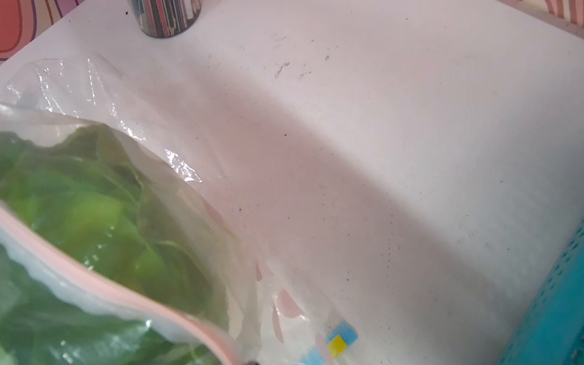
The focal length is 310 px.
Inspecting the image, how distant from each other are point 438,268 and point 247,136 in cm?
20.1

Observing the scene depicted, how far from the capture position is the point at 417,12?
0.387m

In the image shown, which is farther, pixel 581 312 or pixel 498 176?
pixel 498 176

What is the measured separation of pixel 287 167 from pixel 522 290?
200 mm

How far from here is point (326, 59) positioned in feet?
1.185

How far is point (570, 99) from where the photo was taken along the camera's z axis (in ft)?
1.092

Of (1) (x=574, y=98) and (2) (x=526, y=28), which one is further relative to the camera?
(2) (x=526, y=28)

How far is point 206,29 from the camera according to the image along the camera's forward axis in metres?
0.384

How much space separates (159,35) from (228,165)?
20.2cm

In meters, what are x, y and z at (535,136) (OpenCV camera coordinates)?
(0.208, -0.035, 0.317)

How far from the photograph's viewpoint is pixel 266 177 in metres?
0.299

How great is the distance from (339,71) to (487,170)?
0.163 m

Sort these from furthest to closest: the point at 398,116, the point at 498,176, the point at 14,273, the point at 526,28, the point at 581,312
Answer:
the point at 526,28
the point at 398,116
the point at 498,176
the point at 581,312
the point at 14,273

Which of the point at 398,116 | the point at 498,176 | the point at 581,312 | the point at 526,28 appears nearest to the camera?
the point at 581,312

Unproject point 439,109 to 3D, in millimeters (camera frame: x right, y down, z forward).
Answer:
(136, -63, 331)

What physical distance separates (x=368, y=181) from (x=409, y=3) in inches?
8.57

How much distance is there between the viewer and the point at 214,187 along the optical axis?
295 millimetres

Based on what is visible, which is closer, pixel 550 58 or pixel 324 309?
pixel 324 309

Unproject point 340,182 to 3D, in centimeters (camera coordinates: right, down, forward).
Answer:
(4.1, 0.1, 29.8)

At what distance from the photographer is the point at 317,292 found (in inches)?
10.06

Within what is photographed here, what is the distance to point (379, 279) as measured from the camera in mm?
261

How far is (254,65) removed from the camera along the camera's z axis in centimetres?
35.9

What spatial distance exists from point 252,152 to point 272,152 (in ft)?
0.068
